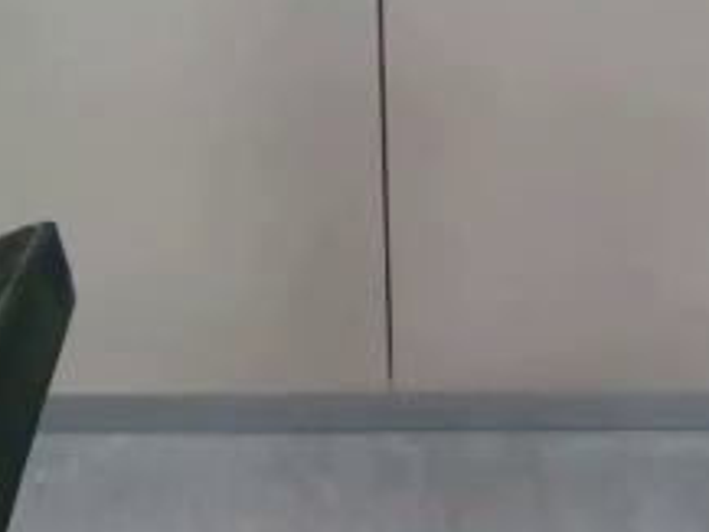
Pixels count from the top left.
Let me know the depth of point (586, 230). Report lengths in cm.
Approximately 73.5 cm
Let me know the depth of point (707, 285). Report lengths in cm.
Approximately 77.2 cm
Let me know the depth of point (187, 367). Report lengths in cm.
Approximately 84.0 cm
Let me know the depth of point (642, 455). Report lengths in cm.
Approximately 95.3 cm
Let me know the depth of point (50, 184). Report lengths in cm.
Approximately 71.1 cm
